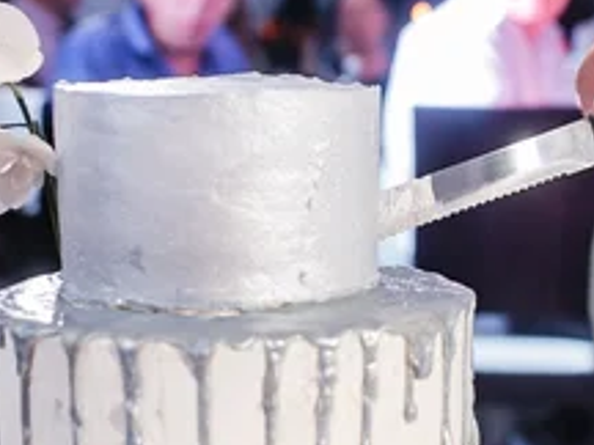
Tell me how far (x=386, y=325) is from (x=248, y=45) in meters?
4.96

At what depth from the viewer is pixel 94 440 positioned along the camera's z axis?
35.1 inches

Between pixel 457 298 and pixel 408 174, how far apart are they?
9.45 feet

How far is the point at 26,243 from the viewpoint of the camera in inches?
163

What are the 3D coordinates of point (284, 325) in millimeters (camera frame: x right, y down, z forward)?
(-7, 61, 895)

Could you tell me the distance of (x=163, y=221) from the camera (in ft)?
3.01

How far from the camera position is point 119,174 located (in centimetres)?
92

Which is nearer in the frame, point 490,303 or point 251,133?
point 251,133

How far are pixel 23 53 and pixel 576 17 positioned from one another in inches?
280

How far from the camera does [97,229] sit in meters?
0.95

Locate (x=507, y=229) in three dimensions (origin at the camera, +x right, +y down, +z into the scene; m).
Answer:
(0.47, 0.02, 3.33)

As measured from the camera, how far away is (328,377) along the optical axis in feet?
2.88

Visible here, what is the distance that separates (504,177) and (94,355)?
1.06 feet

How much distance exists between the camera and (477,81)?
4287 mm

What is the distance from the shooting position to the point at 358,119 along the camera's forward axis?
3.13 feet

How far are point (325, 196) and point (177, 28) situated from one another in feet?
13.6

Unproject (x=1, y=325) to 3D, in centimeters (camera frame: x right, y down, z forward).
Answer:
(-18, 6, 92)

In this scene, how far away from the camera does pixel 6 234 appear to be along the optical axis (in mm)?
4147

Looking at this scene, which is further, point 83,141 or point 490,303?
point 490,303

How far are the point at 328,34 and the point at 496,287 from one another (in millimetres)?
3950
